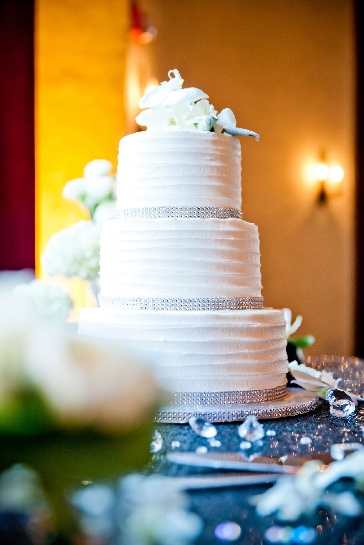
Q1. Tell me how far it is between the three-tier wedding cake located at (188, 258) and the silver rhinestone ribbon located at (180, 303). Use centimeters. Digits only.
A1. 5.8

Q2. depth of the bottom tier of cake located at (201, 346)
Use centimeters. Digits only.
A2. 100.8

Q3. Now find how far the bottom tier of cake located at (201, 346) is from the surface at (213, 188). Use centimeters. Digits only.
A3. 21.3

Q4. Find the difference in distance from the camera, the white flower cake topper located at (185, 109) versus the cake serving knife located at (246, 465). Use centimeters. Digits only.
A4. 31.4

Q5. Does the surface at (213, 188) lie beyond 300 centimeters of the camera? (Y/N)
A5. N

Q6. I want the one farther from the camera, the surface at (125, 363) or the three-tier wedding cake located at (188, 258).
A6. three-tier wedding cake located at (188, 258)

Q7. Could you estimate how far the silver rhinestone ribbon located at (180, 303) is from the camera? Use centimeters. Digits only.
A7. 103.2

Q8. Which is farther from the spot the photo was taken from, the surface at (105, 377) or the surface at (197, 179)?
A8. surface at (197, 179)

